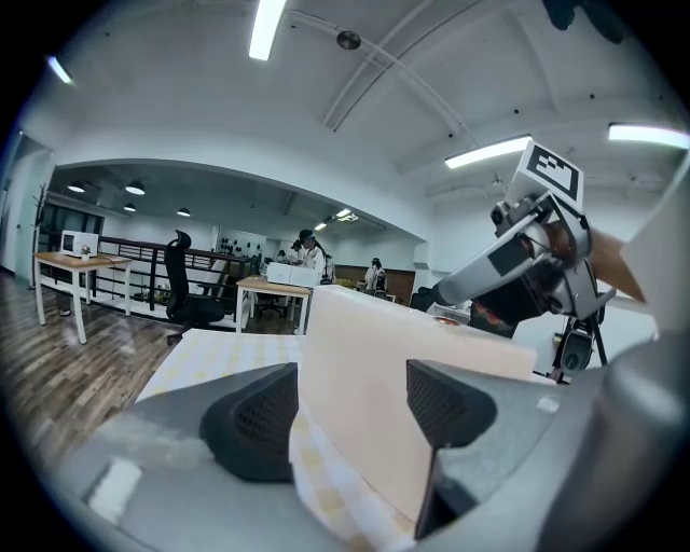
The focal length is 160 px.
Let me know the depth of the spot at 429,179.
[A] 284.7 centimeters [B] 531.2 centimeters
A
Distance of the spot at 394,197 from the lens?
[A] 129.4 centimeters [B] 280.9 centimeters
B
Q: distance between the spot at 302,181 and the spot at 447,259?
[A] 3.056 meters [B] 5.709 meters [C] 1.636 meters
A
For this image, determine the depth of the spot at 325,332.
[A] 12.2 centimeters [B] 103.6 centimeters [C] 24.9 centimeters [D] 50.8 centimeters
C
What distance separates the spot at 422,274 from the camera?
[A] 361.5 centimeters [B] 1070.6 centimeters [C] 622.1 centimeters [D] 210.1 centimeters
A
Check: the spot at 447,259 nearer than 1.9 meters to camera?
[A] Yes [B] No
B
